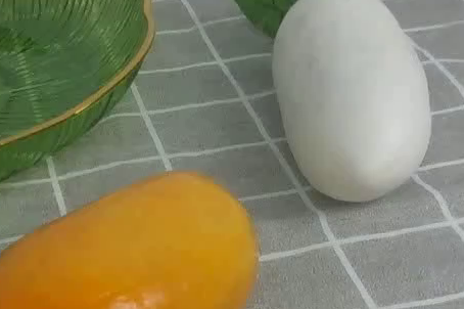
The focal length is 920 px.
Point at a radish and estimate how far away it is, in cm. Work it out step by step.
Location: (345, 65)
Endpoints: (275, 90), (408, 38)
Apparent size = √((408 - 275)² + (90 - 38)²) = 143 px
Real size ≈ 5.6 cm
Distance = focal length · real size / apparent size = 920 · 5.6 / 143 = 36.0 cm
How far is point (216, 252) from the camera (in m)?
0.28
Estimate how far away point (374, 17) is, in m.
0.38
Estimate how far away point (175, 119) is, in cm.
42.5
